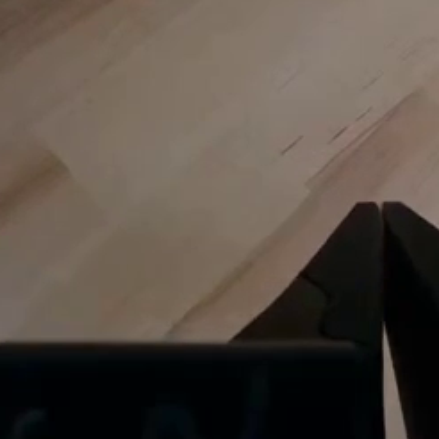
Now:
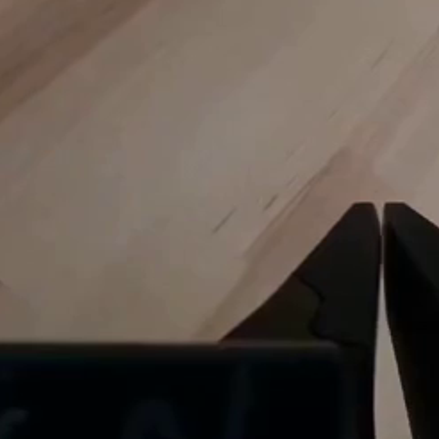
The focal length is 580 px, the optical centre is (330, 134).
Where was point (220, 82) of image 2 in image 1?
[301, 8]
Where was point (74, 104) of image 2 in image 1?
[157, 10]
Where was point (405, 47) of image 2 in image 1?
out of view
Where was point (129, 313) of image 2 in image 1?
[191, 222]
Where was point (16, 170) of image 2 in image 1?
[97, 67]
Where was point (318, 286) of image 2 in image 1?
on the gripper
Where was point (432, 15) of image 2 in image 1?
out of view
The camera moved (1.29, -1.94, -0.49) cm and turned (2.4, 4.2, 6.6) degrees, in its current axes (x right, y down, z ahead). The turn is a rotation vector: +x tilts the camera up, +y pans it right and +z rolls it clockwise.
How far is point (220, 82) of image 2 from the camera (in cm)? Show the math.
Match in image 1: (301, 8)
Lens distortion: small
Without the rotation = (301, 8) rotated by (-2.4, -4.2, -6.6) degrees = (246, 39)
Shift in y = 39 - 82 = -43 px
Pixels from centre = 39 - 134 = -95 px
Depth = (focal length × move down - pixels from centre × move ahead) / shift = (580 × (-1.94) - (-95) × (-0.49)) / (-43) = (-1125.2 - 46.55) / (-43) = -1171.75 / (-43) = 27.2 cm
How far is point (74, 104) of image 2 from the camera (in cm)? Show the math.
Match in image 1: (157, 10)
Lens distortion: small
Without the rotation = (157, 10) rotated by (-2.4, -4.2, -6.6) degrees = (99, 56)
Shift in y = 56 - 104 = -48 px
Pixels from centre = 56 - 134 = -78 px
Depth = (focal length × move down - pixels from centre × move ahead) / shift = (580 × (-1.94) - (-78) × (-0.49)) / (-48) = (-1125.2 - 38.22) / (-48) = -1163.42 / (-48) = 24.2 cm
